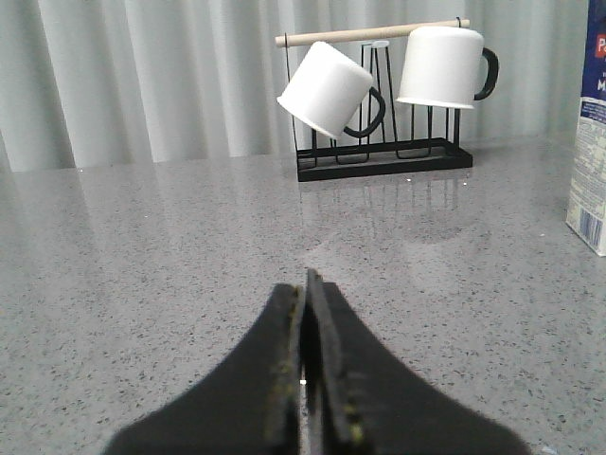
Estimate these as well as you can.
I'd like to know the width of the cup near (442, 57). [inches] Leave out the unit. 3.4
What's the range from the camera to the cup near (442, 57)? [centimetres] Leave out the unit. 52.8
